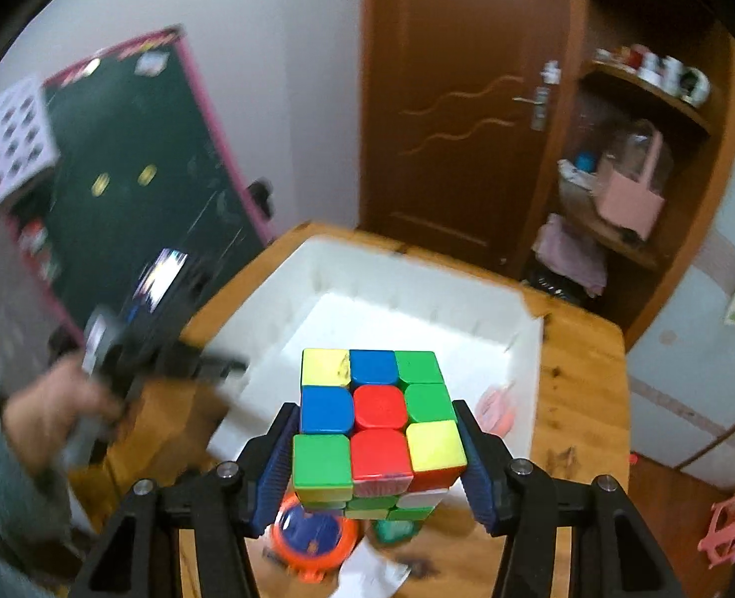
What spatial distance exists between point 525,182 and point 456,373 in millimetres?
1118

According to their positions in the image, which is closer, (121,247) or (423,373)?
(423,373)

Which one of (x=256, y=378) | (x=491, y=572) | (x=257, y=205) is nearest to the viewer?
(x=491, y=572)

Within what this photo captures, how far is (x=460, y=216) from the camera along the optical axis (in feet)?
4.606

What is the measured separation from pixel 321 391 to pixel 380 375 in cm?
2.3

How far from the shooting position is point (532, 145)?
1.003 m

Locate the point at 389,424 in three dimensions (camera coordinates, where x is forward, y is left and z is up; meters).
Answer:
(0.093, -0.007, -0.040)

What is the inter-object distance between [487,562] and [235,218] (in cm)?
76.2

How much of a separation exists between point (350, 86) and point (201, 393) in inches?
52.86

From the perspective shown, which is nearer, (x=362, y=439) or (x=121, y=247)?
(x=362, y=439)

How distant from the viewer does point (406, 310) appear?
0.431 m

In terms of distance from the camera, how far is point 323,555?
187 millimetres

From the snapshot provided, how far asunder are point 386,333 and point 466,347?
109 mm

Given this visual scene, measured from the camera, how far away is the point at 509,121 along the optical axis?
99.8cm

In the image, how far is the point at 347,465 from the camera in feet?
0.268

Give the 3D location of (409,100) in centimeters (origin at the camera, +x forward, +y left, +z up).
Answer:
(115.8, -18.0, 89.2)

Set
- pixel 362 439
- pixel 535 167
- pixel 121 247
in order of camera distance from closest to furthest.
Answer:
pixel 362 439
pixel 121 247
pixel 535 167

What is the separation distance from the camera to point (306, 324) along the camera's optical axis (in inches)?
16.41

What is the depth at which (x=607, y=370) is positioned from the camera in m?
0.355

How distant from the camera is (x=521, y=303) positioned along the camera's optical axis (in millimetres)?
348

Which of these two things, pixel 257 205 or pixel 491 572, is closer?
pixel 491 572

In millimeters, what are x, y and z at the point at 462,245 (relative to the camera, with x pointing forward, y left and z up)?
(1495, -480, 276)

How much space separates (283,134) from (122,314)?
99.3 centimetres
